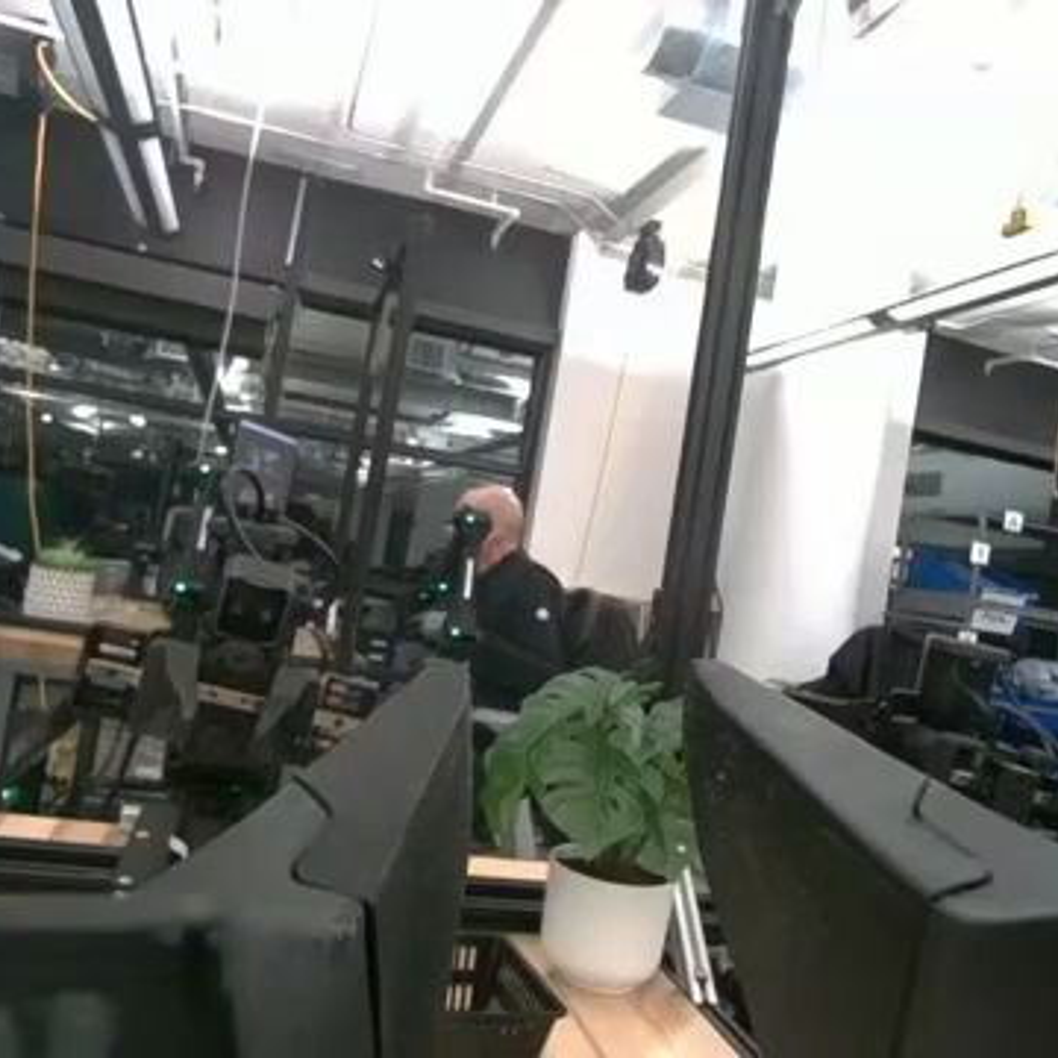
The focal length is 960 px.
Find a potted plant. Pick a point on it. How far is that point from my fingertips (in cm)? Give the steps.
Where the fingertips would meet: at (594, 704), depth ≈ 11.0 cm
Potted plant: at (589, 753), depth ≈ 65.3 cm
Forward = object depth - fingertip depth = 65.3 - 11.0 = 54.3 cm
Right of the fingertips ≈ 4.7 cm
Down from the fingertips ≈ 12.9 cm
Straight-line distance = √(forward² + right² + down²) = √(54.3² + 4.7² + 12.9²) = 56.0 cm
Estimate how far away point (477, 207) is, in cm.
478.5
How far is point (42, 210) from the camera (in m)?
4.201
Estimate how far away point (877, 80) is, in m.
3.289
